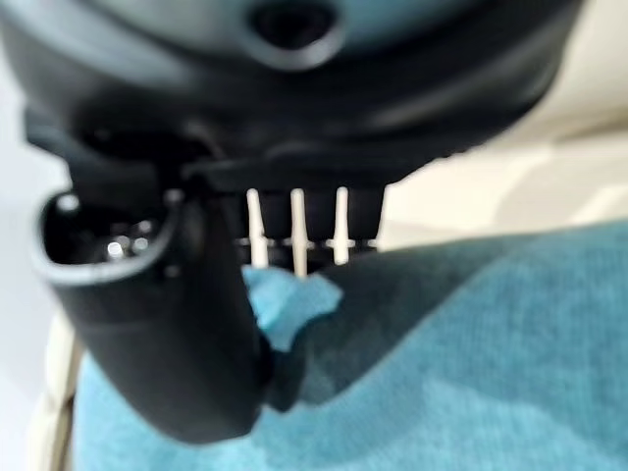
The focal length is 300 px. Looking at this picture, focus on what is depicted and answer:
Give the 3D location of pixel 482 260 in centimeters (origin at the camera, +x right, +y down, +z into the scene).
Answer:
(4.9, 0.4, 8.5)

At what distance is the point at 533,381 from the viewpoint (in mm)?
64

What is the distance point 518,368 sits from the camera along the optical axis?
6.7 cm

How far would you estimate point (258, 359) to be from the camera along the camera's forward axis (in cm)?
8.2

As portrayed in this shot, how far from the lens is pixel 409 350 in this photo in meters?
0.079

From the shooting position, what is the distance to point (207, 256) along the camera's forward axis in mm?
60

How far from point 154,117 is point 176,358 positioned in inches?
1.83

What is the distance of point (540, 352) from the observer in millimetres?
67

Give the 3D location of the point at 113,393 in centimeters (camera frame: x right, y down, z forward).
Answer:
(-7.2, 5.4, 10.6)

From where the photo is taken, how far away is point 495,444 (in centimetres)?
6.3

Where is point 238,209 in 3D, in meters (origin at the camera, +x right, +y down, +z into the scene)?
(-0.030, -0.014, 0.117)

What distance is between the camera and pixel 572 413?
0.056 metres

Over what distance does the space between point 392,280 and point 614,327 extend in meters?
0.051

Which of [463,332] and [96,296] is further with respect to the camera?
[463,332]

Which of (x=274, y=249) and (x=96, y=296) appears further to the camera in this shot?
(x=274, y=249)

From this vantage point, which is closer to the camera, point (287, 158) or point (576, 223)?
point (287, 158)

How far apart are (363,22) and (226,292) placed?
5.6cm

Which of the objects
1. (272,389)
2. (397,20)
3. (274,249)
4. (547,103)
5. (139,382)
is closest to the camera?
(397,20)

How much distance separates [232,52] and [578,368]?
87 mm

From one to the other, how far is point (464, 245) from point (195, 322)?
0.080 meters

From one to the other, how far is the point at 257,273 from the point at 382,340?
0.200 feet

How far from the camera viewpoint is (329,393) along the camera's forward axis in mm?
83

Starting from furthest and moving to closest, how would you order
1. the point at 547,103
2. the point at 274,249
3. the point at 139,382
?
the point at 547,103
the point at 274,249
the point at 139,382
